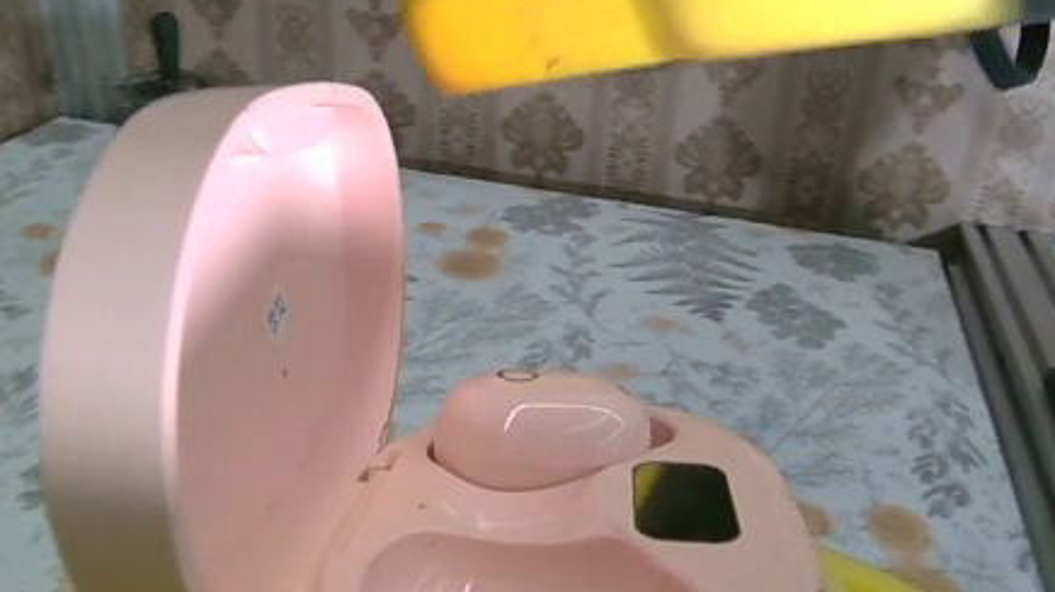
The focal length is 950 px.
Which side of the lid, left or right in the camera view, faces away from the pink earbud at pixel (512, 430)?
left

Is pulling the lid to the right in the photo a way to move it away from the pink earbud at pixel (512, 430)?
no

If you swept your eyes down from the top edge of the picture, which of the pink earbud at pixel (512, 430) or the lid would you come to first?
the lid

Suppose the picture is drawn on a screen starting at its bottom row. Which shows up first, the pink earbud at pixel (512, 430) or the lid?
the pink earbud

